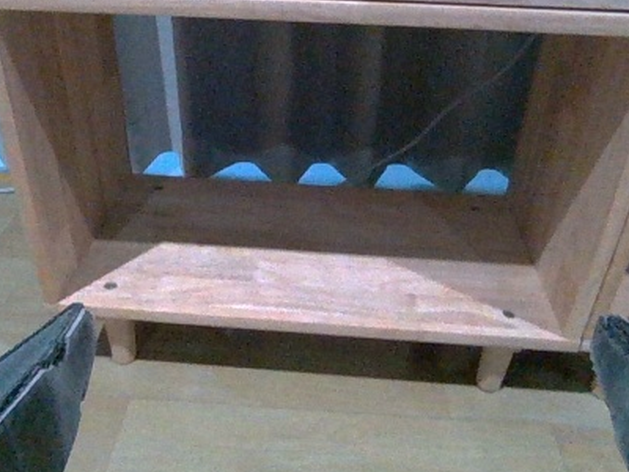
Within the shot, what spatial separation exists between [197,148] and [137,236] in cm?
22.7

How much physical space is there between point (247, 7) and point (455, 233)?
455 millimetres

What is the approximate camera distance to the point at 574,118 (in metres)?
0.650

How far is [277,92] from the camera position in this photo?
2.934 feet

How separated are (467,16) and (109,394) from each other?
58.9cm

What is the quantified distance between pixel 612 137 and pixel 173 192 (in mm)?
556

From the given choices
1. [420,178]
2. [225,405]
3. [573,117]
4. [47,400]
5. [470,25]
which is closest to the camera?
[47,400]

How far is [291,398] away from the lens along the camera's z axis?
2.531ft

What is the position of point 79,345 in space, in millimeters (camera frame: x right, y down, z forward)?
(-36, 17, 94)

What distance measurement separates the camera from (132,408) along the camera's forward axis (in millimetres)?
749

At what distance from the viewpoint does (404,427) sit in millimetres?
745

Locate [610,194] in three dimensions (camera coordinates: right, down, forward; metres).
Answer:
(0.266, -0.038, 0.573)

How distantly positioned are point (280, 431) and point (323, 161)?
41.5cm

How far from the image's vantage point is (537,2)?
46.6cm

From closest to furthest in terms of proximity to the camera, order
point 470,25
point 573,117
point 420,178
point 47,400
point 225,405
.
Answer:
point 47,400
point 470,25
point 573,117
point 225,405
point 420,178

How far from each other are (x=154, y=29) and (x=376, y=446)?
62.3 cm

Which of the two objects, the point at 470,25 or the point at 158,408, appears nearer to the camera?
the point at 470,25

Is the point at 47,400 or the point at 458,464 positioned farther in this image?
the point at 458,464

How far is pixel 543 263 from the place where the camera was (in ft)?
2.406

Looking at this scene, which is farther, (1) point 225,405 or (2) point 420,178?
(2) point 420,178

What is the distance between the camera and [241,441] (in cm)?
71.8

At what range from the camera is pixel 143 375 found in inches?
31.13

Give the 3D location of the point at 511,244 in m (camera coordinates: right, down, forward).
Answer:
(0.248, 0.010, 0.805)
